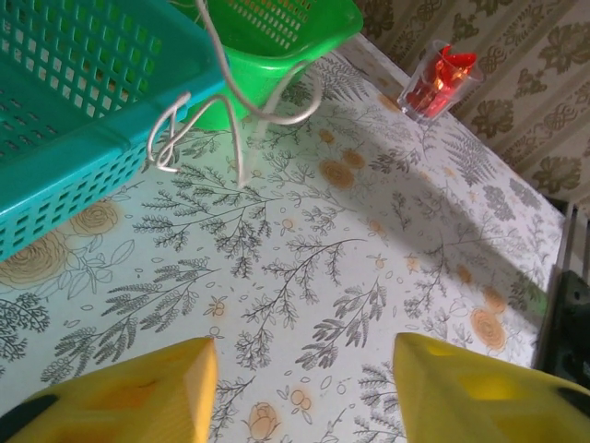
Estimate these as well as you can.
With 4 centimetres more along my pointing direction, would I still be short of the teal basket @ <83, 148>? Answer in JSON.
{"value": true}

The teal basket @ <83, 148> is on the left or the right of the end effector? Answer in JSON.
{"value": "left"}

